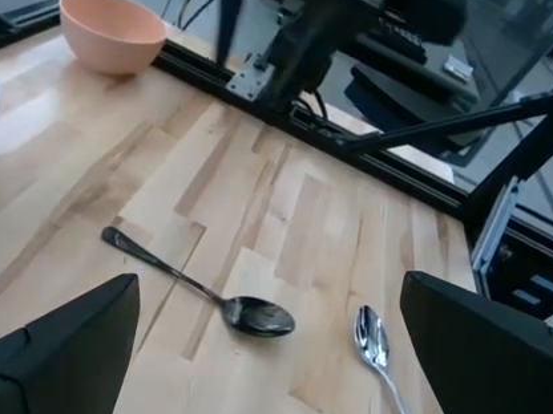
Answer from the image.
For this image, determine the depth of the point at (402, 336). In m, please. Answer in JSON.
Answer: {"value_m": 0.482}
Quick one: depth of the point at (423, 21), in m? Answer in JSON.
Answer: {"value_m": 0.238}
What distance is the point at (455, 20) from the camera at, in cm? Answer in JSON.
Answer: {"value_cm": 23.8}
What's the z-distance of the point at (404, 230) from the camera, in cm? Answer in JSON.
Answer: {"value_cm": 64.3}
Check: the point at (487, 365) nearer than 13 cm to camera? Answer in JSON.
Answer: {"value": true}
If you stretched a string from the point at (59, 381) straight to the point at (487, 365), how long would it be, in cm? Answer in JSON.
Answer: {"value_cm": 7.3}
